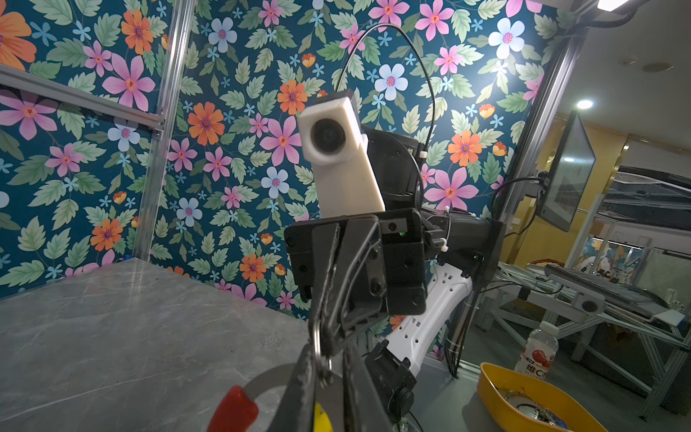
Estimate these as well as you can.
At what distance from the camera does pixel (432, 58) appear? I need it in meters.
Approximately 0.639 m
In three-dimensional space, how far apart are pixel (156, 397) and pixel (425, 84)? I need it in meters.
Approximately 0.848 m
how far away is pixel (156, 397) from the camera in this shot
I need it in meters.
Approximately 0.389 m
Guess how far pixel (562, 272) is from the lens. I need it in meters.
Approximately 0.475 m
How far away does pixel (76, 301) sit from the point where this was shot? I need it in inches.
Approximately 20.4 in
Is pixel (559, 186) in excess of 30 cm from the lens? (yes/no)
Yes
